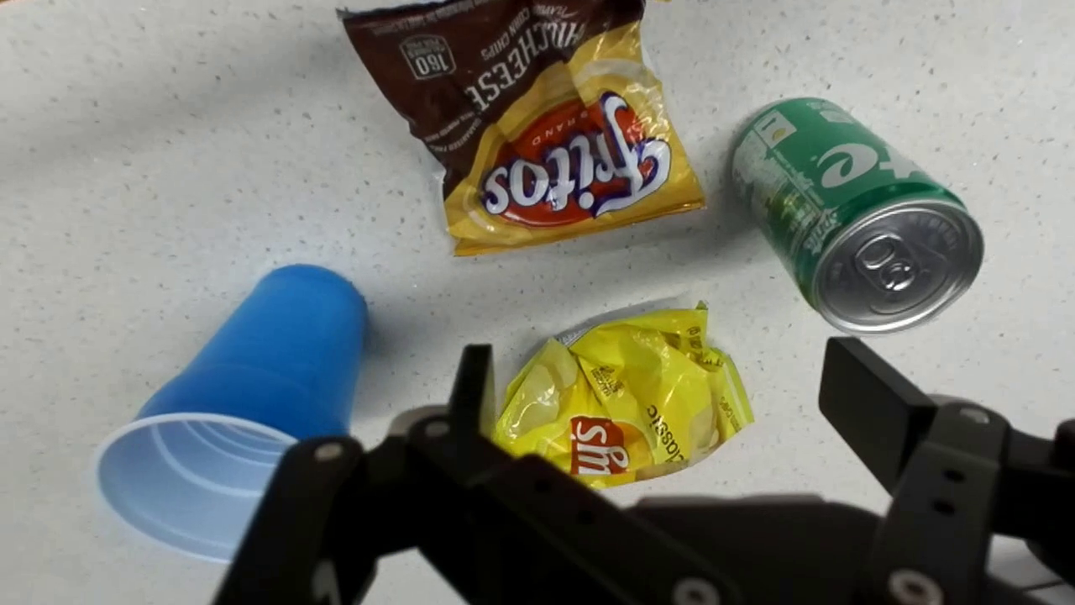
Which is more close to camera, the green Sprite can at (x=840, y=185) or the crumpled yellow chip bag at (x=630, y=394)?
The green Sprite can.
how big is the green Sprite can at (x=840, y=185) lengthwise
11.2 cm.
